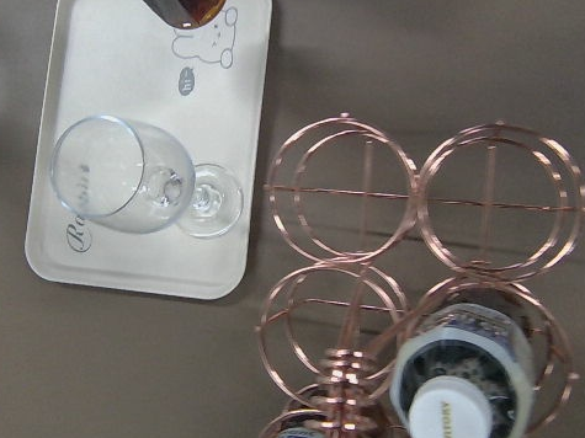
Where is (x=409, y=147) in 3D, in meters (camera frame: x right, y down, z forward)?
(0.103, -0.064, 0.506)

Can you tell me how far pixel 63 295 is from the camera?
21.46 inches

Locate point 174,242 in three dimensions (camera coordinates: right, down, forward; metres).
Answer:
(-0.109, 0.022, 0.528)

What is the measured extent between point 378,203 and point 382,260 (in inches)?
1.96

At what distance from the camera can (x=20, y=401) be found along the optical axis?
54.1 centimetres

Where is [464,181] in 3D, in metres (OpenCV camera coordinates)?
(0.148, -0.032, 0.495)

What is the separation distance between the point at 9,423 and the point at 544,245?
51.0 centimetres

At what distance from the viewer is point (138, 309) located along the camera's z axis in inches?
20.89

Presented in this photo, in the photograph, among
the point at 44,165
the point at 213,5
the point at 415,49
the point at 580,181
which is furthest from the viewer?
the point at 44,165

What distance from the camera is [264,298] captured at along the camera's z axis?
0.514 metres

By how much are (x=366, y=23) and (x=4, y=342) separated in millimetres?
459

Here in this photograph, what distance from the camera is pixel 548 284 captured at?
0.474 metres

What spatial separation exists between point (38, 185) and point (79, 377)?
0.627 ft

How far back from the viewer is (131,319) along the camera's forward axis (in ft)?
1.741

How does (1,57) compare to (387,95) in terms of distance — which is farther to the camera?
(1,57)

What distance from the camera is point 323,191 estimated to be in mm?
513

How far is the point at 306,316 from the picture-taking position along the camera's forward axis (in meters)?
0.505

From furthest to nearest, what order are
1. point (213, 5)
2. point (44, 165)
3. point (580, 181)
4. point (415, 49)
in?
point (44, 165) → point (415, 49) → point (580, 181) → point (213, 5)

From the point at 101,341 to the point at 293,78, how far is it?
0.304m

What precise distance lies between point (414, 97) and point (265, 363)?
269 mm

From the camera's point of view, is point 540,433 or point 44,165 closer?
point 540,433

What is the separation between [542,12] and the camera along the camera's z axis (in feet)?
1.637

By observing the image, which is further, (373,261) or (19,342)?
(19,342)
